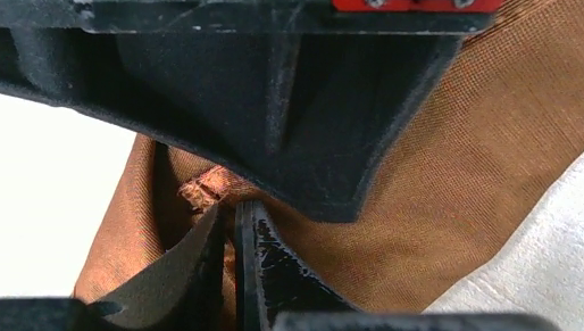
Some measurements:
- How far does the camera sit from the napkin near (500, 115) in cm? Reply in plain English.
- Maybe 12.2 cm.
- What distance is pixel (543, 36) from the camera at in cm? Reply in plain English.
- Close to 10.9 cm.
- Which is at a greater distance from the camera, pixel (71, 121) or pixel (353, 133)? Reply in plain English.
- Pixel (71, 121) lies farther out.
- How far from the napkin near (500, 115) is pixel (444, 203) in cm? Reply in plain English.
- My estimate is 2.8 cm.
- Could you estimate how far pixel (369, 104) is from the camera in cm? Reply in plain English.
- It's roughly 10.0 cm from the lens.
- Pixel (274, 80) and pixel (71, 121): distance in cm? Reply in plain English.
- Just about 11.6 cm.
- How much distance separates the camera from pixel (274, 80) in cm? Reply in plain English.
- Around 8.5 cm.
- What's the camera's distance to pixel (444, 203) in cm? Reply in plain English.
- 13.7 cm or so.
